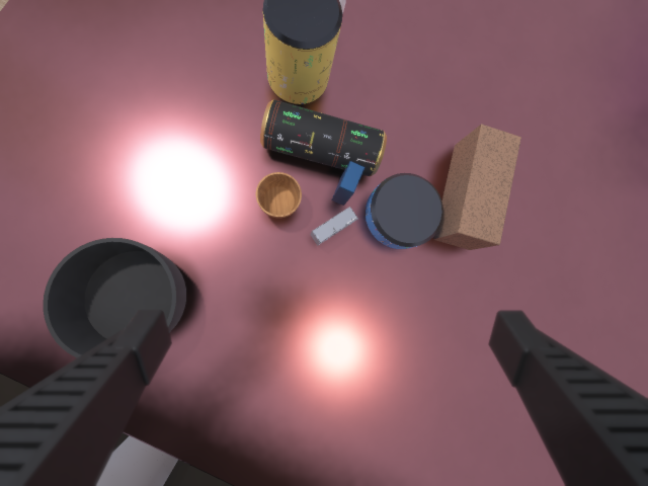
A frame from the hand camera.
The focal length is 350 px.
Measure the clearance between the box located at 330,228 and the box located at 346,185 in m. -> 0.007
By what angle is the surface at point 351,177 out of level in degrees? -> 0
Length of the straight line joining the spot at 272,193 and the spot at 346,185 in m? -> 0.095
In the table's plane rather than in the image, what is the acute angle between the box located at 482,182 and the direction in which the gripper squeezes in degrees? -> 75
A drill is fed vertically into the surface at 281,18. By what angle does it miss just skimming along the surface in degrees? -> 90
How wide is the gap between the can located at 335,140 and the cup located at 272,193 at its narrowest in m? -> 0.027
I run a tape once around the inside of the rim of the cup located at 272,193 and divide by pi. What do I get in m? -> 0.045
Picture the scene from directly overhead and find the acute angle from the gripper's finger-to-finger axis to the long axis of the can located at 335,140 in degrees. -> 13
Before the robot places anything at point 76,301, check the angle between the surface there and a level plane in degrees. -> 84
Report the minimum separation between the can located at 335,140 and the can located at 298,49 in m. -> 0.016
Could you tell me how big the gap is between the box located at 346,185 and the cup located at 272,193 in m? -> 0.037
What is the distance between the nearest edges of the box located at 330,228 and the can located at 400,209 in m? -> 0.015
